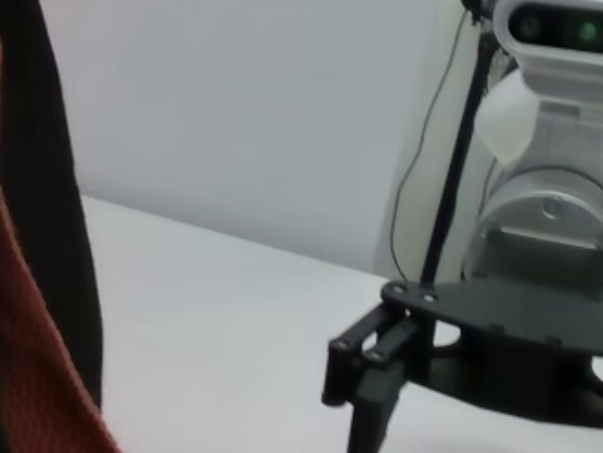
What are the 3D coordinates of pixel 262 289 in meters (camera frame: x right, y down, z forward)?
(-0.026, 0.042, 0.737)

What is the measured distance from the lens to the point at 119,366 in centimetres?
55.1

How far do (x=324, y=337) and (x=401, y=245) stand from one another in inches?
89.21

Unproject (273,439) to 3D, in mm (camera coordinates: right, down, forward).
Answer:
(-13, 96, 509)

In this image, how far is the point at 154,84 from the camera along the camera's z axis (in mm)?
883

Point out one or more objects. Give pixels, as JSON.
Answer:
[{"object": "bag", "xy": [46, 189]}]

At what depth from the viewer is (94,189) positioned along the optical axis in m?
0.91

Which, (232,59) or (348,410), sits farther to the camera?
(232,59)

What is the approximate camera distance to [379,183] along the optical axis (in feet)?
2.88

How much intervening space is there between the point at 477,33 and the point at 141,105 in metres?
1.95

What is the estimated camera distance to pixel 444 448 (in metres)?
0.55

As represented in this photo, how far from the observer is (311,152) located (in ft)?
2.88

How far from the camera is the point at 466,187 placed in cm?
284.1

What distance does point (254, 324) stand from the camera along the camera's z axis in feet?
2.18

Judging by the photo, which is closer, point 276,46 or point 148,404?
point 148,404

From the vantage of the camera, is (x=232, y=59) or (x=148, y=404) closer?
(x=148, y=404)

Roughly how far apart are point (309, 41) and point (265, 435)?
0.42 m

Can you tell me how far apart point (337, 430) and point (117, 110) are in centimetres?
43.6
